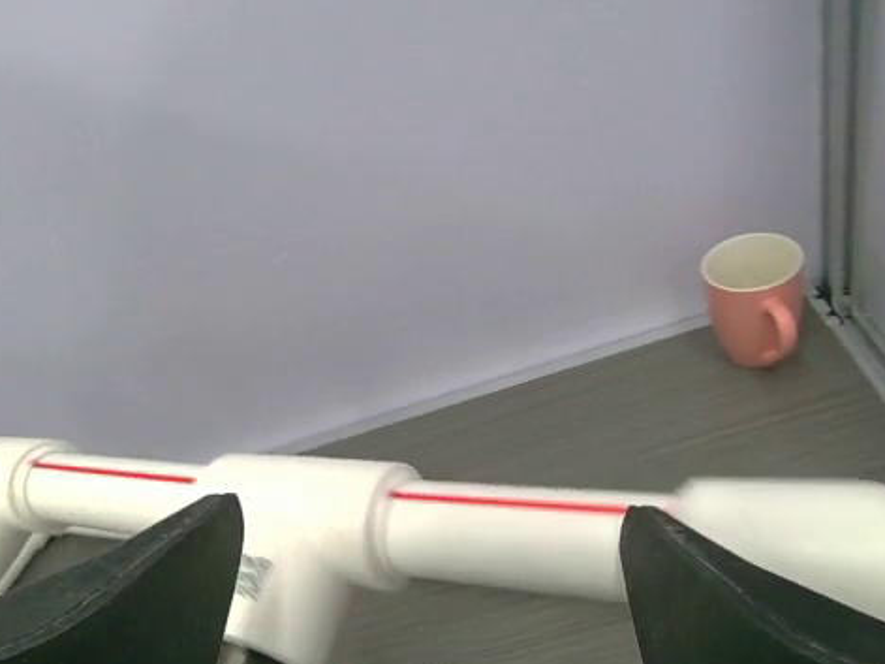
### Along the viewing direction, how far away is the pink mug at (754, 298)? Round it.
61 centimeters

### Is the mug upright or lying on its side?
It is upright.

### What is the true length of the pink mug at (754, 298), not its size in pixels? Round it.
12 centimeters

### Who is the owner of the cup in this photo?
The photo cannot show that.

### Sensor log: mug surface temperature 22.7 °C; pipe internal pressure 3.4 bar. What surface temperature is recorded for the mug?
The recorded surface temperature of the mug is 22.7 °C.

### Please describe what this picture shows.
The picture shows a pink mug in the corner of a dark wood-grain surface beside a pale wall, with white pipes marked by a red line and two dark gripper fingers in the foreground.

